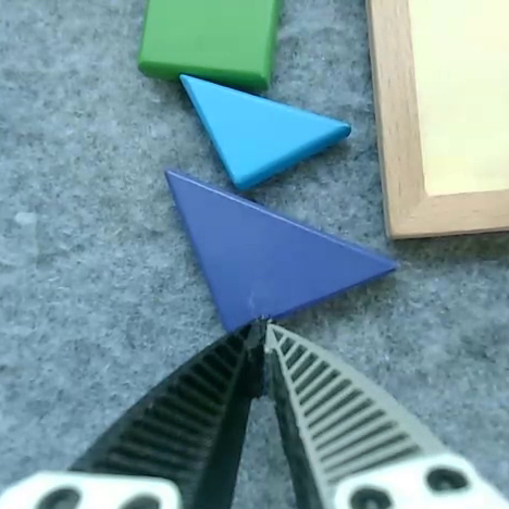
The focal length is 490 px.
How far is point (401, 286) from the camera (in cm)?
13.0
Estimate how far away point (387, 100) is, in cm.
12.6
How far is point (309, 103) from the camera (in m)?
0.135
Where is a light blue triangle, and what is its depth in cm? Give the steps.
Position in the image: (259, 136)
Endpoints: (239, 189), (267, 99)
Size in the image = sqrt((267 - 239)^2 + (189 - 99)^2) = 94 px
Actual size ≈ 2.5 cm
Depth = focal length * actual size / size in the image = 490 * 2.5 / 94 = 13.0 cm
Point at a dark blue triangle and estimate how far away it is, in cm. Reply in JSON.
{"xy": [270, 256], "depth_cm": 12.4}
